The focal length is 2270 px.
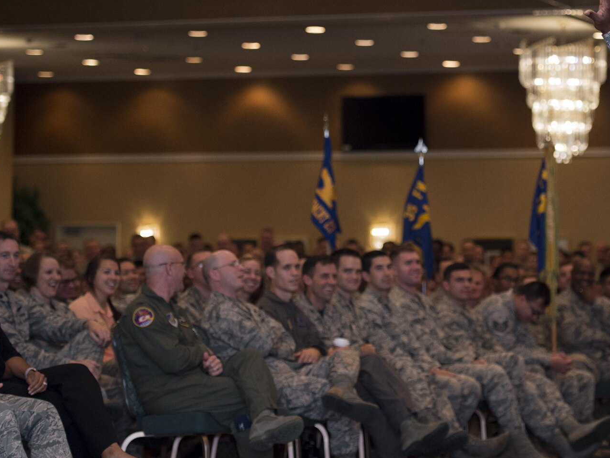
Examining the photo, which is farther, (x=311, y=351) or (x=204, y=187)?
(x=204, y=187)

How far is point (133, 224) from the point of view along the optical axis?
31231 mm

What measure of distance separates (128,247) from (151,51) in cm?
574

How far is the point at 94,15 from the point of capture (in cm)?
1947

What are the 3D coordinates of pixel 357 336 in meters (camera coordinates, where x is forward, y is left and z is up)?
(12.19, -0.28, -0.57)

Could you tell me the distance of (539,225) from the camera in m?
19.1

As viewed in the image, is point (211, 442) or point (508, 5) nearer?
point (211, 442)

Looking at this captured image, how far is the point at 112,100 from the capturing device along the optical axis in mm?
31273

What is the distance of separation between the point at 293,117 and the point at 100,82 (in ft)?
9.42

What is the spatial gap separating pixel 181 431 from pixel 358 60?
18548mm

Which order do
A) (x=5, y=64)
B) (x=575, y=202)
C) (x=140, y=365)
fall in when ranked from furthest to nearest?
1. (x=575, y=202)
2. (x=5, y=64)
3. (x=140, y=365)

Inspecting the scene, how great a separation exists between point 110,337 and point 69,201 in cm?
2115

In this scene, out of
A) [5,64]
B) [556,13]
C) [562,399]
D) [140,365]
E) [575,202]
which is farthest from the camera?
[575,202]

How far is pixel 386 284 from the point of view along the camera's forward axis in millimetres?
12598

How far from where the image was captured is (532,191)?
29.4 meters

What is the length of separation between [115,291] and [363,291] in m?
2.12

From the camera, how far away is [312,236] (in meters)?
30.0

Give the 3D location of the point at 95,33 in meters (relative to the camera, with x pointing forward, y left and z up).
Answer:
(21.38, 1.97, 1.83)

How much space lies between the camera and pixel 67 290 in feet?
43.4

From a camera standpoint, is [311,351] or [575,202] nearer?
[311,351]

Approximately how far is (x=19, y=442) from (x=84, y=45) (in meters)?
16.8

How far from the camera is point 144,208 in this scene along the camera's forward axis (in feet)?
102

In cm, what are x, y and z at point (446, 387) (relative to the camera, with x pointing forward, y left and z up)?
(1207, -75, -84)
